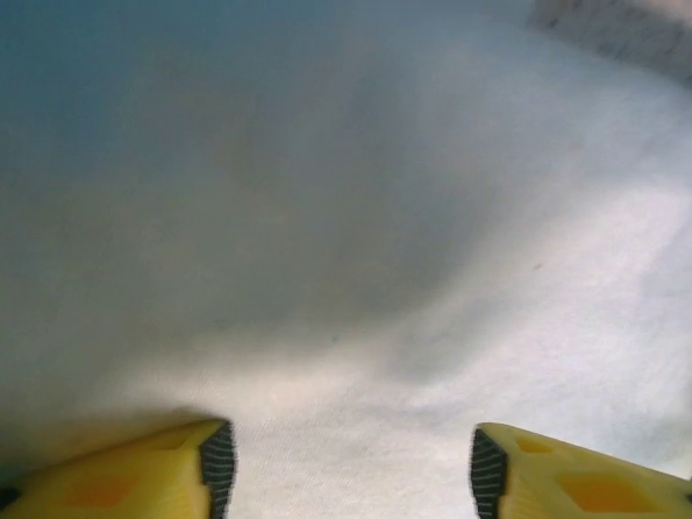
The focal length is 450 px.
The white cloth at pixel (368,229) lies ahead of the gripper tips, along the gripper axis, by 2 centimetres.
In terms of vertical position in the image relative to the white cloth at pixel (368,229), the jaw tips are further down.
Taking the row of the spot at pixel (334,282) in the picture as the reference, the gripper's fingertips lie below it.
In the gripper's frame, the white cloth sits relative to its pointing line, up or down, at 4 centimetres up.
